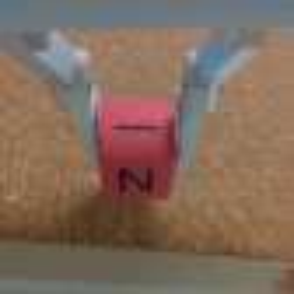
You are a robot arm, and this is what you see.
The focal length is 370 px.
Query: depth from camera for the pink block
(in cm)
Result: 18.9 centimetres from the camera.
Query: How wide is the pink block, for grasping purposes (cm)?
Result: Maybe 3.8 centimetres.
